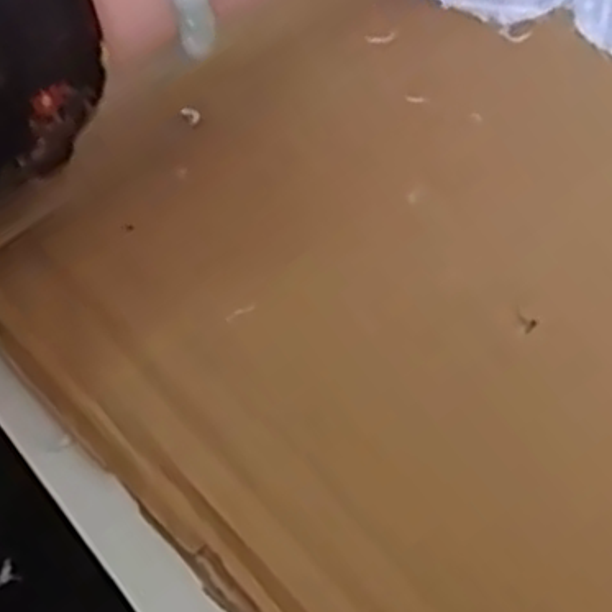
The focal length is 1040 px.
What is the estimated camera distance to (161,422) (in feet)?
0.956

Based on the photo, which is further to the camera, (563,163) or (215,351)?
(563,163)

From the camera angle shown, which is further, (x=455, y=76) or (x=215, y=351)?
(x=455, y=76)

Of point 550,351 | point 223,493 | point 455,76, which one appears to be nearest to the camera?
point 223,493

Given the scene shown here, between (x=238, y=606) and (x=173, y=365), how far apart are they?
70mm

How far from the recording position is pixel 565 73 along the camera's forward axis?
35.6 centimetres

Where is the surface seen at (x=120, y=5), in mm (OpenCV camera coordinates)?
(-50, -80, 273)

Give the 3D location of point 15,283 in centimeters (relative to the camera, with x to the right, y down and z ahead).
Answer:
(-8.8, -0.7, 31.0)

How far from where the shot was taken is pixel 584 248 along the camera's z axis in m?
0.324

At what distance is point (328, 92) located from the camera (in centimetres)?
34.4

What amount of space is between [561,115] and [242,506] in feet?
0.561

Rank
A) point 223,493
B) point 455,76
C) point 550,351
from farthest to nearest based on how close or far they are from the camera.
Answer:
point 455,76 → point 550,351 → point 223,493

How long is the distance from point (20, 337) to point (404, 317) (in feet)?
0.373

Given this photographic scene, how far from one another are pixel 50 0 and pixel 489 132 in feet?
0.496

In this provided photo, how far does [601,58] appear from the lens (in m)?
0.358

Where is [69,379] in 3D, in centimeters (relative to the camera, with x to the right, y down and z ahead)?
(-6.8, 2.1, 29.8)

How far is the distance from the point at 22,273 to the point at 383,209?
0.113 metres

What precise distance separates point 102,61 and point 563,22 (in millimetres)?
172

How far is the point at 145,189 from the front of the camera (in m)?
0.324

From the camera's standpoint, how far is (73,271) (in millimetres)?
312

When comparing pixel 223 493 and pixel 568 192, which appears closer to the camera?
pixel 223 493

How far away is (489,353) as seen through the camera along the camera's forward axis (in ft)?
1.017

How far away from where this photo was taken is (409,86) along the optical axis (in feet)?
1.147
